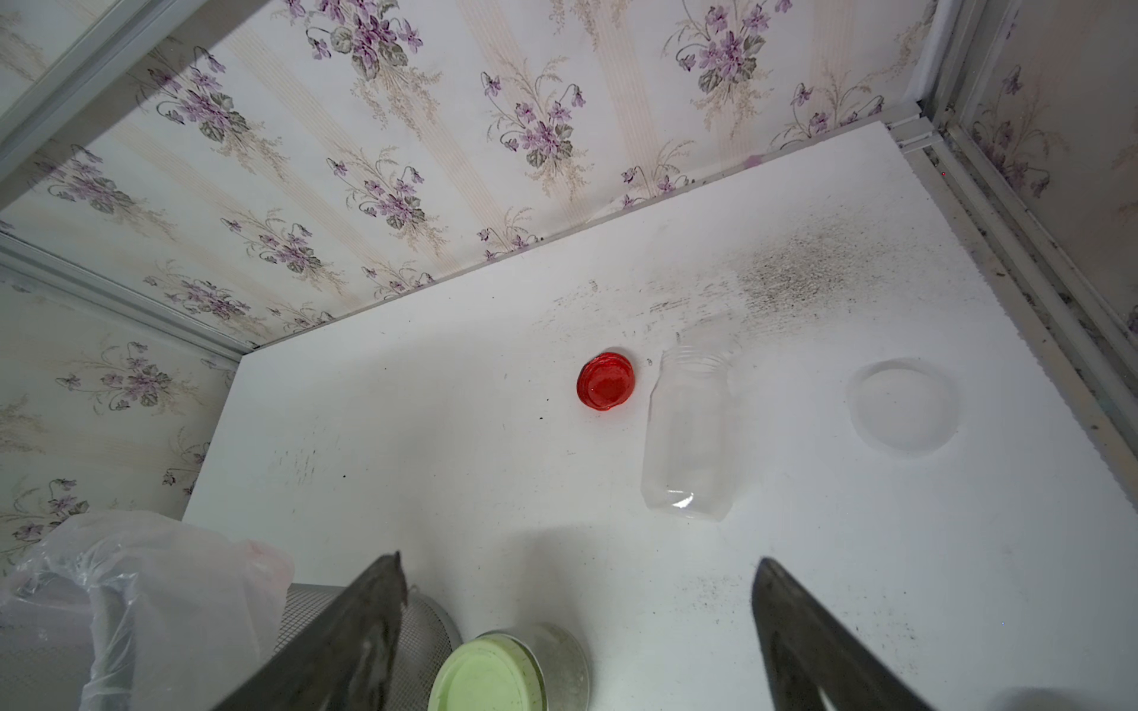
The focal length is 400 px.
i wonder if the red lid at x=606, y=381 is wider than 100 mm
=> no
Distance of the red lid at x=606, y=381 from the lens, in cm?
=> Estimated at 44.0 cm.
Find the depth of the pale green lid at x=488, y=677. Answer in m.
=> Its depth is about 0.268 m.
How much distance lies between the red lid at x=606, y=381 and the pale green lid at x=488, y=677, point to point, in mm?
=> Somewhere around 263 mm.
